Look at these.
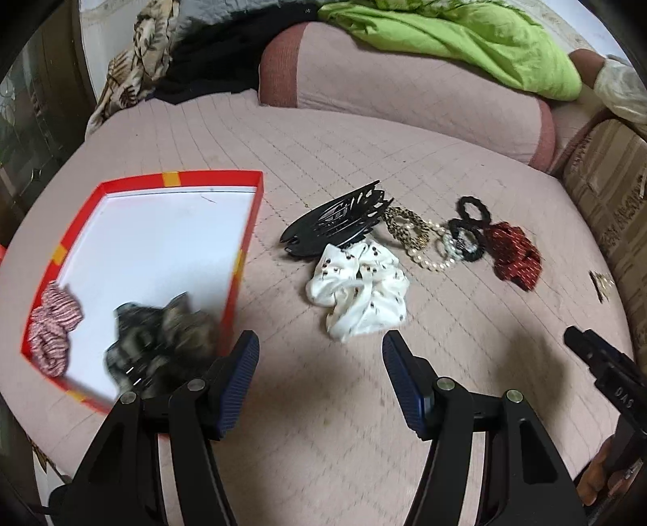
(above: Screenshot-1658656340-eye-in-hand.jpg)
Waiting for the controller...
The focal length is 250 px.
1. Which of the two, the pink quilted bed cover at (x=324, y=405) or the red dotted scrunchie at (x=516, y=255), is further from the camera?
The red dotted scrunchie.
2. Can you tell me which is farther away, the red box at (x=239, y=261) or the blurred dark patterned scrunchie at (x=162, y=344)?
The red box.
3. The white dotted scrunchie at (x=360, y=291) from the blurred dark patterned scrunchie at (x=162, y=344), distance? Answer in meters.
0.133 metres.
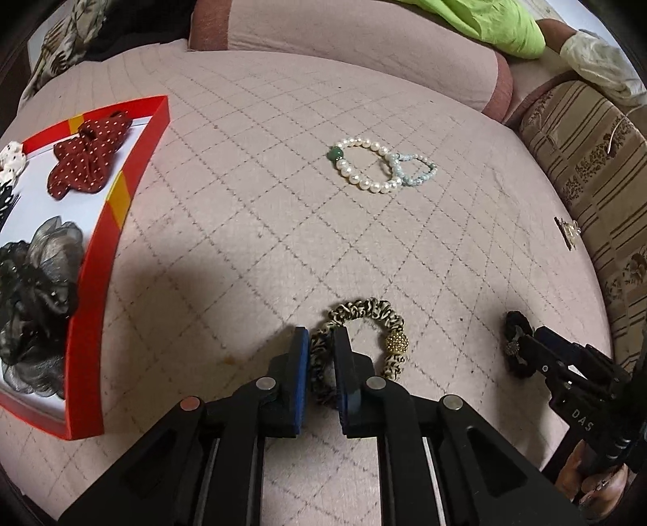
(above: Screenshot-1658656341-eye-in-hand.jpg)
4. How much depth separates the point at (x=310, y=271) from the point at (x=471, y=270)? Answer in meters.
0.035 metres.
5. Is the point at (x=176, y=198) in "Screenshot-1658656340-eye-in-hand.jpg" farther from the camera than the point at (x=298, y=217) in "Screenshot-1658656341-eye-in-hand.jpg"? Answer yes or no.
Yes.
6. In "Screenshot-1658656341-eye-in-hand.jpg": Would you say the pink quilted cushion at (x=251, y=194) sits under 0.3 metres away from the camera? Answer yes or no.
Yes.
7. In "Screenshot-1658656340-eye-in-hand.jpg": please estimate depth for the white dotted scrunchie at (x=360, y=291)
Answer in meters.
0.169 metres.
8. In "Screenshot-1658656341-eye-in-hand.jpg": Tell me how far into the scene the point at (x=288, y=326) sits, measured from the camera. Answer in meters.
0.126 metres.
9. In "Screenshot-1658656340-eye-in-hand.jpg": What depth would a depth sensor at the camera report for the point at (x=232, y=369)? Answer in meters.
0.078 metres.
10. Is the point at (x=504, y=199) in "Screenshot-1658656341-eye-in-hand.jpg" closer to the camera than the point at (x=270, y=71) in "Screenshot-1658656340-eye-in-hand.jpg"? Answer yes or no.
Yes.
